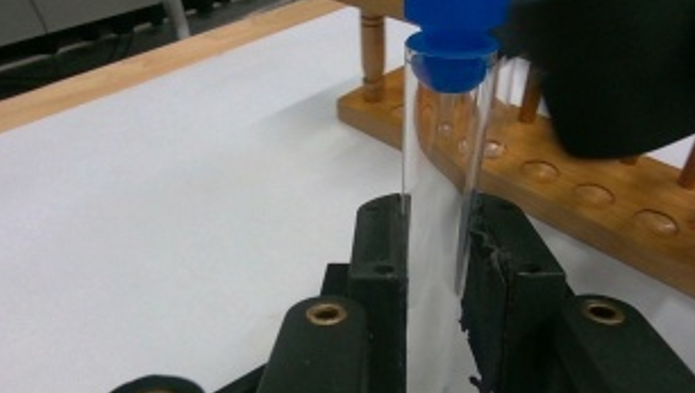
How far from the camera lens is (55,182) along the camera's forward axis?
29.2 cm

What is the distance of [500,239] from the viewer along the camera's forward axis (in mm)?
82

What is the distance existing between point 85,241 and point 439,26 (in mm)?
241

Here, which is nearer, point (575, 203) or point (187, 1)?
point (575, 203)

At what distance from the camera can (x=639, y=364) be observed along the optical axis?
5.7 centimetres

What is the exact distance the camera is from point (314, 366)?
61 mm

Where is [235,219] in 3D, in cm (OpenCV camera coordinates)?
(-5.7, 1.2, 25.8)

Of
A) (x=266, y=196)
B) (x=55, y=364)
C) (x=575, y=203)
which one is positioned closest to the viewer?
(x=55, y=364)

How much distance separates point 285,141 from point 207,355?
0.149 metres

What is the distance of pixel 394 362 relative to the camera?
0.082 meters

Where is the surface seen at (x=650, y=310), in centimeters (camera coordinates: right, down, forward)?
(12.8, 4.8, 19.5)

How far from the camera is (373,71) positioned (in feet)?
0.987

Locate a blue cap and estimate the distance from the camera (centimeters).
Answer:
(455, 57), 6.2 centimeters

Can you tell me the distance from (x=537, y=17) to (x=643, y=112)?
2.1cm

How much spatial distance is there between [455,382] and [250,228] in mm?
127

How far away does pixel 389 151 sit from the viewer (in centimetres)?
29.6

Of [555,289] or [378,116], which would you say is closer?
[555,289]

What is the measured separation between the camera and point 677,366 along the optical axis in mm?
56
